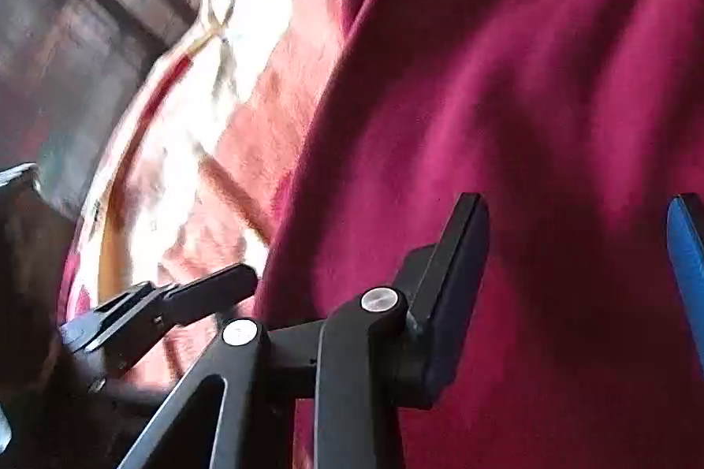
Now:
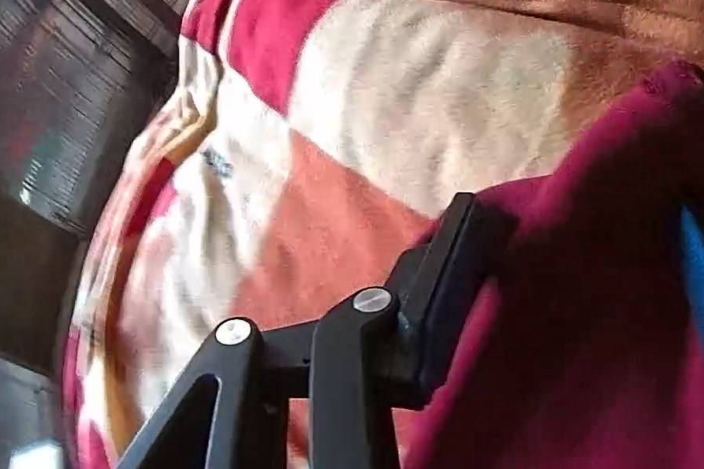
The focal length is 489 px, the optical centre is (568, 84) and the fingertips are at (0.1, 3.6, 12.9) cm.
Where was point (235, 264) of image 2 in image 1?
[235, 97]
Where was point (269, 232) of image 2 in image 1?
[265, 66]
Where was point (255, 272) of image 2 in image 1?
[250, 97]
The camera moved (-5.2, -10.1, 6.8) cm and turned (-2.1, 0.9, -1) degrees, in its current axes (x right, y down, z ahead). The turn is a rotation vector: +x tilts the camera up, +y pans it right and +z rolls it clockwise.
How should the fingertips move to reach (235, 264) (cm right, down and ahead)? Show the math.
Match in image 1: (235, 97)
Lens distortion: too large to triangulate
Depth by eye ≈ 20.4 cm
Right of the camera ≈ -17.9 cm
Down from the camera ≈ 9.7 cm
Offset = (right, down, depth) - fingertips = (-17.9, 9.7, 20.4) - (0.1, 3.6, 12.9) = (-18.0, 6.1, 7.5) cm
Between the fingers? no
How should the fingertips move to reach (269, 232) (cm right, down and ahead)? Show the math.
Match in image 1: (265, 66)
Lens distortion: too large to triangulate
Depth by eye ≈ 20.8 cm
Right of the camera ≈ -15.4 cm
Down from the camera ≈ 7.6 cm
Offset = (right, down, depth) - fingertips = (-15.4, 7.6, 20.8) - (0.1, 3.6, 12.9) = (-15.5, 4.0, 7.9) cm
Between the fingers? no
